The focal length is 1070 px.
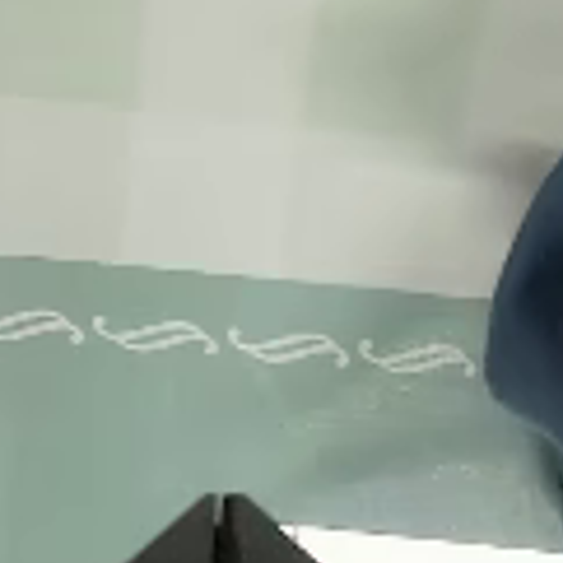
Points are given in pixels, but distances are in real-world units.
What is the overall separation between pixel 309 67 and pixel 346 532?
14.7 centimetres

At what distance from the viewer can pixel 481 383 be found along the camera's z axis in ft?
1.046

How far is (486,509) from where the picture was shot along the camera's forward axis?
33.6 centimetres

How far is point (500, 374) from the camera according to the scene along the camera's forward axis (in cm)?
29.9

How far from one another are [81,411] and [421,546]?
0.118m

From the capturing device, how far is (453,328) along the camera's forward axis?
1.019 ft

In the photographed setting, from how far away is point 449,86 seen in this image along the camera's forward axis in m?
0.280

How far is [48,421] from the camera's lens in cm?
30.3

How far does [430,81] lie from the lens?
0.916 ft

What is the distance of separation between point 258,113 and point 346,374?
0.082 m

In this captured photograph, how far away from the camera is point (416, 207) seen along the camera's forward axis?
293 millimetres

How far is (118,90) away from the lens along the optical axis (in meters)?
0.268

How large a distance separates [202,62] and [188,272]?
57 mm

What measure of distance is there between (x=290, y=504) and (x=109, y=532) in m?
0.056

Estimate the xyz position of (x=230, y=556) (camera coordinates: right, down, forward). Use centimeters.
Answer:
(-0.8, 4.2, 16.2)

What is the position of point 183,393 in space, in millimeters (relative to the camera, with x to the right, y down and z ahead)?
(-28, 32, 305)

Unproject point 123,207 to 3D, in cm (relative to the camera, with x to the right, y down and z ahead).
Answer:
(-4.2, -2.0, 28.2)

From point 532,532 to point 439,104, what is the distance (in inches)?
5.69
